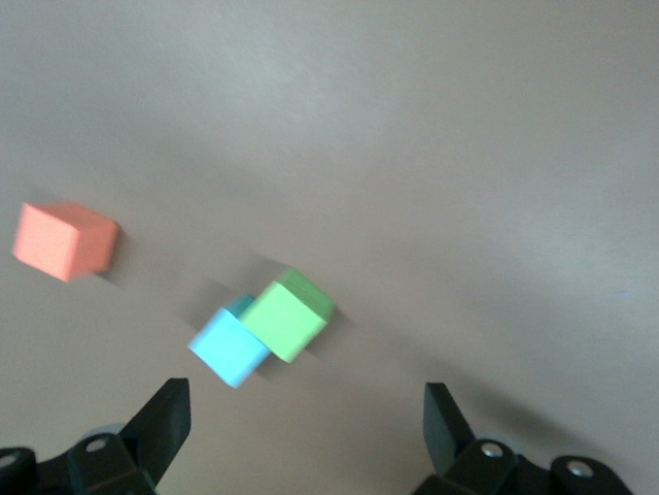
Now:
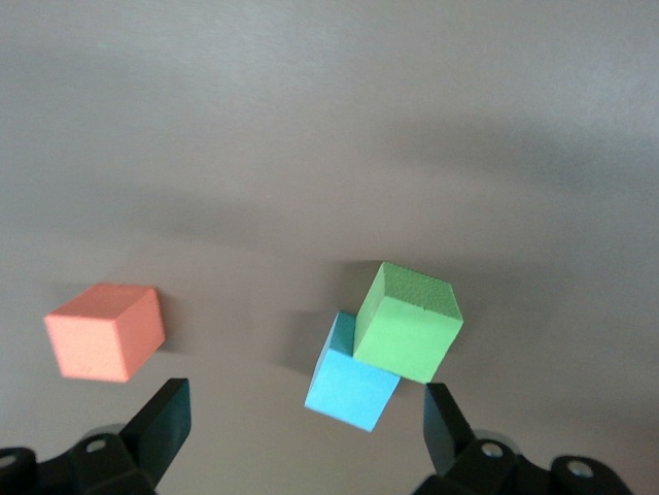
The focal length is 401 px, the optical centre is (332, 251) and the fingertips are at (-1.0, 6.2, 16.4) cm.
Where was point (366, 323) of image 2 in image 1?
[260, 300]
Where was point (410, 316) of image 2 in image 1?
[292, 304]
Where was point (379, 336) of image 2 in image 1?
[265, 311]
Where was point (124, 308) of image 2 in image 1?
[87, 227]
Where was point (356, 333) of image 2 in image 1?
[250, 308]
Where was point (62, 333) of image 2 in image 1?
[32, 223]
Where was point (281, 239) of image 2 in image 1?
[225, 223]
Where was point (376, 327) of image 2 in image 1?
[266, 304]
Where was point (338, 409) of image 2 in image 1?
[213, 360]
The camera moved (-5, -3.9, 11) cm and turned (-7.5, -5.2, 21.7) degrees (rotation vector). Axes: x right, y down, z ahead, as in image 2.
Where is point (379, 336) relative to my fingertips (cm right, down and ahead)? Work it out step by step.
Same point in image 1: (265, 311)
Lens distortion: small
Corrected for the turn = (265, 311) rotated by (7.5, 5.2, -21.7) degrees = (318, 272)
Disparity in y = 272 - 336 = -64 px
Pixels from centre = 272 - 251 = 21 px
Depth = (focal length * move down - pixels from centre * move ahead) / disparity = (401 * (-3.9) - 21 * 11) / (-64) = (-1563.9 - 231) / (-64) = -1794.9 / (-64) = 28.0 cm
Right of the camera = (x - centre x) * depth / focal length = (379 - 332) * 28.0 / 401 = 3.3 cm
Down from the camera = (y - centre y) * depth / focal length = (336 - 251) * 28.0 / 401 = 5.9 cm
From the fingertips = (right, down, depth) - fingertips = (3.3, 5.9, 28.0) - (-1.0, 6.2, 16.4) = (4.3, -0.3, 11.6) cm
Between the fingers? no
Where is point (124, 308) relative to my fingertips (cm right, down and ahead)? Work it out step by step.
Same point in image 1: (87, 227)
Lens distortion: small
Corrected for the turn = (87, 227) rotated by (7.5, 5.2, -21.7) degrees = (132, 259)
Disparity in y = 259 - 308 = -49 px
Pixels from centre = 259 - 251 = 8 px
Depth = (focal length * move down - pixels from centre * move ahead) / disparity = (401 * (-3.9) - 8 * 11) / (-49) = (-1563.9 - 88) / (-49) = -1651.9 / (-49) = 33.7 cm
Right of the camera ~ -17.7 cm
Down from the camera ~ 4.8 cm
From the fingertips = (right, down, depth) - fingertips = (-17.7, 4.8, 33.7) - (-1.0, 6.2, 16.4) = (-16.7, -1.4, 17.3) cm
Between the fingers? no
